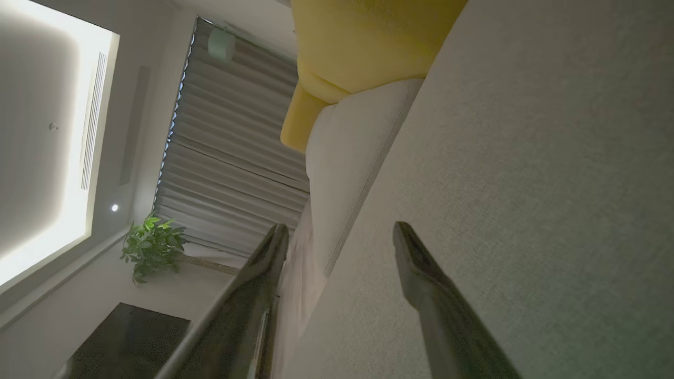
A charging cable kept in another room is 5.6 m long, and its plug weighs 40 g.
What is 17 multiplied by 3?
51
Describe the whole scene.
The photo shows a room seen at a steep tilt, with grey upholstery and a yellow padded piece close to the camera. Further back are a pleated grey curtain, a leafy green plant, a dark panel and a lit recess in the ceiling. Two dark gripper fingers reach in from the bottom edge.
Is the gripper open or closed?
Open
Camera distance of the grey seat fabric at <526, 184> in inches?
6.3 in
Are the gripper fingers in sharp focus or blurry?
Blurry
Report the depth value at the point at <346, 83>. Give it in inches.
48.5 in
Say whether the point at <622, 149> sits closer to the lens than the point at <136, 303> does. Yes or no?
Yes
Depth estimate for the point at <162, 126>, please. Give it in inches.
130.3 in
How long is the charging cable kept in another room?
The charging cable is 5.6 m long.
